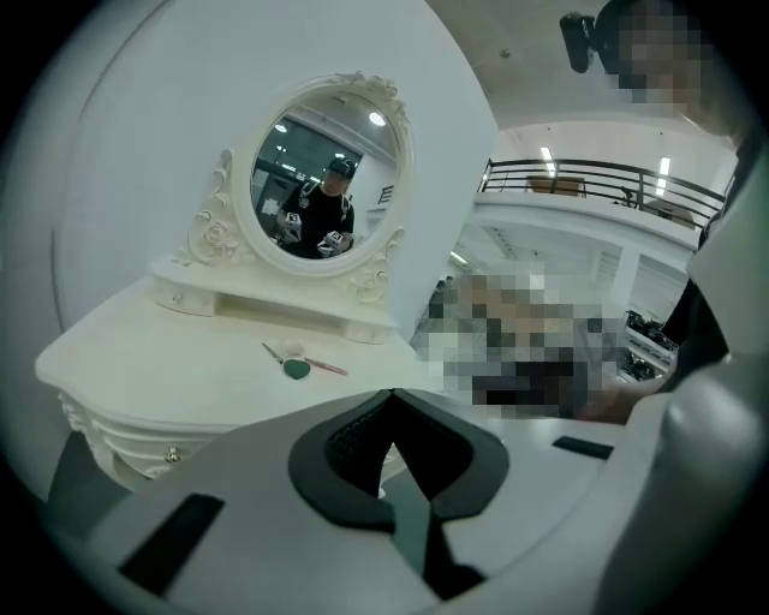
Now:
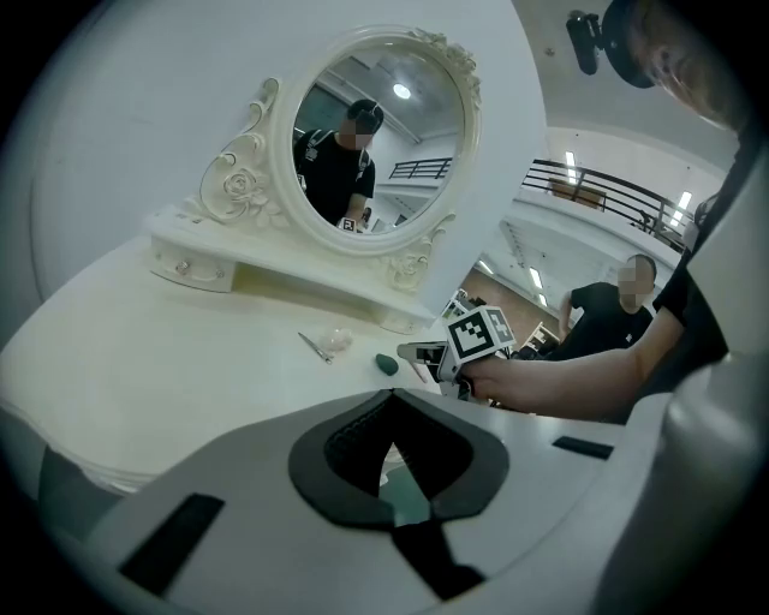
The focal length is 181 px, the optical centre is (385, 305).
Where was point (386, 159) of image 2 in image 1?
[372, 186]
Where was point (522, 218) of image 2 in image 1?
[504, 220]
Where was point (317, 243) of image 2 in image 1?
[282, 272]
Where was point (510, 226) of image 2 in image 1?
[497, 230]
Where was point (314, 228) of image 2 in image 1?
[277, 261]
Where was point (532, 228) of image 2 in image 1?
[518, 228]
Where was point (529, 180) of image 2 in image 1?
[508, 183]
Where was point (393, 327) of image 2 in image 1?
[357, 338]
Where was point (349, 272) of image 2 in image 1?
[313, 293]
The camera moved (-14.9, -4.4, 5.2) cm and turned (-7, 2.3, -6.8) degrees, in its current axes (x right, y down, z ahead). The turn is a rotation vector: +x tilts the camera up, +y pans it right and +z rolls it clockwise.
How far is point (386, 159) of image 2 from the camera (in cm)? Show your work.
In image 1: (372, 186)
Lens distortion: too large to triangulate
Estimated depth ≈ 416.5 cm
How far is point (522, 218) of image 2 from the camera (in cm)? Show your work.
In image 1: (504, 220)
Lens distortion: too large to triangulate
Estimated depth ≈ 223.5 cm
